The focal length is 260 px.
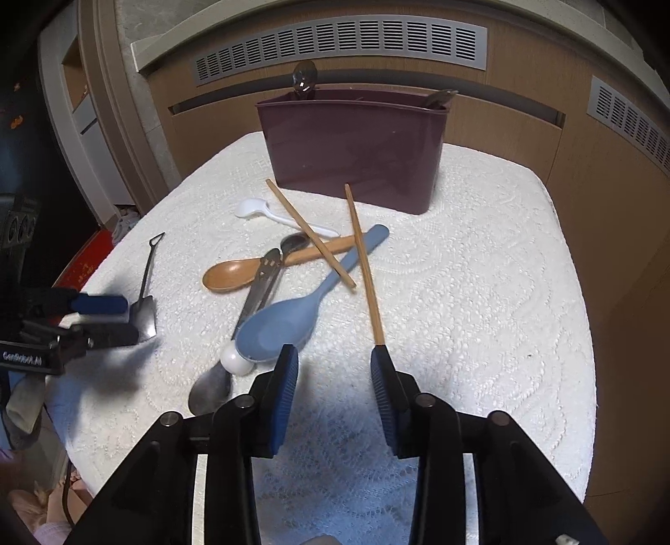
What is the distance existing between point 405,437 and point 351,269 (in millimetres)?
143

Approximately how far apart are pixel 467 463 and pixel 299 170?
0.955 feet

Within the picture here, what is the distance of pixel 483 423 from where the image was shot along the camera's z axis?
6.5 centimetres

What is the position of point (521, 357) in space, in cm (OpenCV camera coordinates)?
(12.8, 4.9, 13.6)

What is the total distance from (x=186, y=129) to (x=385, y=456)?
30.42 inches

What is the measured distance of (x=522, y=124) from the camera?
0.894 ft

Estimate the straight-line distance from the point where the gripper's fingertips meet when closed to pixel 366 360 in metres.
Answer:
0.03

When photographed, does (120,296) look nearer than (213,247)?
Yes

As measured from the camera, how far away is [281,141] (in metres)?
0.23

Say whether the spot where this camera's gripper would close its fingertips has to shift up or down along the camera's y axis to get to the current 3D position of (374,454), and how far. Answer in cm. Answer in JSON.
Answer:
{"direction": "down", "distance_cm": 5.4}

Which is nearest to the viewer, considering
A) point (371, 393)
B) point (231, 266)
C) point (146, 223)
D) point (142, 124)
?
point (371, 393)

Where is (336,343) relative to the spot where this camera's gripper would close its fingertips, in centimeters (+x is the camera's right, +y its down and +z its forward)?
(0.1, 0.0, 3.1)

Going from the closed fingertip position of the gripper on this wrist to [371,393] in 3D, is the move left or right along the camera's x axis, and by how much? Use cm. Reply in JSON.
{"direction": "right", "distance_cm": 2.1}

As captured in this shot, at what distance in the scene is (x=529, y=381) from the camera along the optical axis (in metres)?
0.12

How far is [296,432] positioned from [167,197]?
37.3 centimetres

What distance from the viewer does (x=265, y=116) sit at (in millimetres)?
215

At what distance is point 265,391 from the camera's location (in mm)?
85

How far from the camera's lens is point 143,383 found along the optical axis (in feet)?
0.47

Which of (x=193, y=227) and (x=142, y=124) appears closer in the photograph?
(x=193, y=227)

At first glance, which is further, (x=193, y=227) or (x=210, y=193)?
(x=210, y=193)

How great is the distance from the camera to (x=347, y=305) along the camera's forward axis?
0.18 meters

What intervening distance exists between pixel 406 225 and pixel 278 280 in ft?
0.41

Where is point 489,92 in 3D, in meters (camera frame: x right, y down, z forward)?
(0.247, -0.305, 0.266)

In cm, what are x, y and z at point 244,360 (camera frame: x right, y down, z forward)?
(-5.3, 4.5, 14.2)

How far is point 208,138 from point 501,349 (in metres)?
0.71

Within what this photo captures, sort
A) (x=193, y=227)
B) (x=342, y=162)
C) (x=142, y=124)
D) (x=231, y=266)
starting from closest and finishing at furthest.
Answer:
(x=231, y=266) → (x=342, y=162) → (x=193, y=227) → (x=142, y=124)

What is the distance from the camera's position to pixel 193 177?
1.155ft
